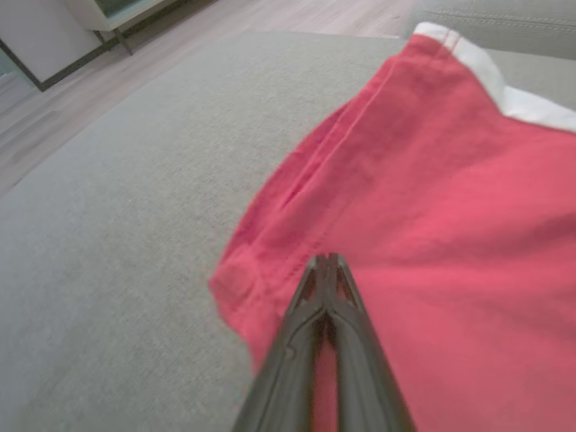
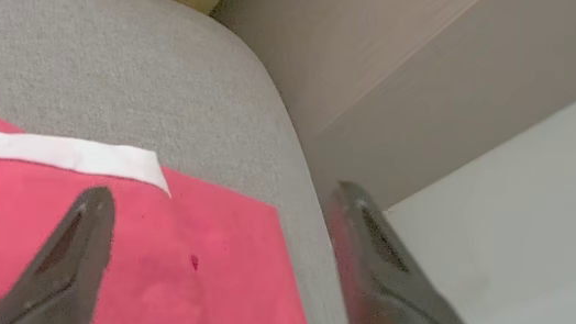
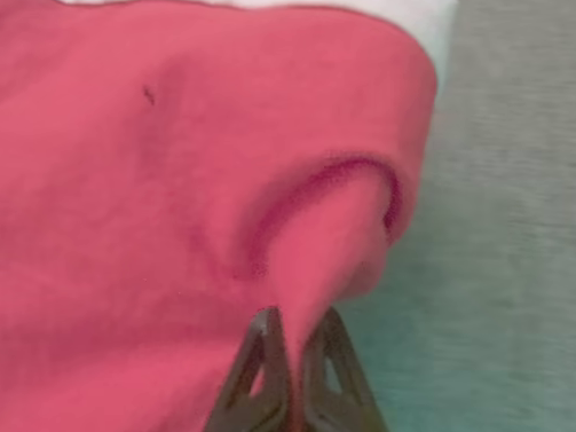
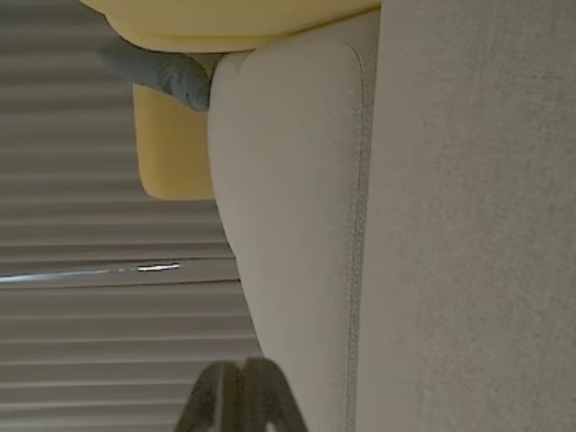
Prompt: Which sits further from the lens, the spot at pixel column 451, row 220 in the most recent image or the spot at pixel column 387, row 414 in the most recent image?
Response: the spot at pixel column 387, row 414 in the most recent image

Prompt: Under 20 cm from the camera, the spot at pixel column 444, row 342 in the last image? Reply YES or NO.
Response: NO

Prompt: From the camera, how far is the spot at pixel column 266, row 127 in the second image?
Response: 40.6 cm

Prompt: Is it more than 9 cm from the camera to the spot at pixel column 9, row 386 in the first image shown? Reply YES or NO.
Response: YES

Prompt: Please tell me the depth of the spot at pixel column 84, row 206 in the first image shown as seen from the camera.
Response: 27.7 cm

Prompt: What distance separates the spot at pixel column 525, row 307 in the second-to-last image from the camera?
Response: 14.3 cm

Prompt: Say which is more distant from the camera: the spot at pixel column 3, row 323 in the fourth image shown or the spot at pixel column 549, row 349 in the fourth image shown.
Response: the spot at pixel column 3, row 323 in the fourth image shown

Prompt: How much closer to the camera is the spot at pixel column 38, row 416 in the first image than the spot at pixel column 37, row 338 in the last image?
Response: 376.4 cm

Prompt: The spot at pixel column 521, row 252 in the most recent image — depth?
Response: 22.0 cm

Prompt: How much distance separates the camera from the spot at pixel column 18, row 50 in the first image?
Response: 171.1 cm

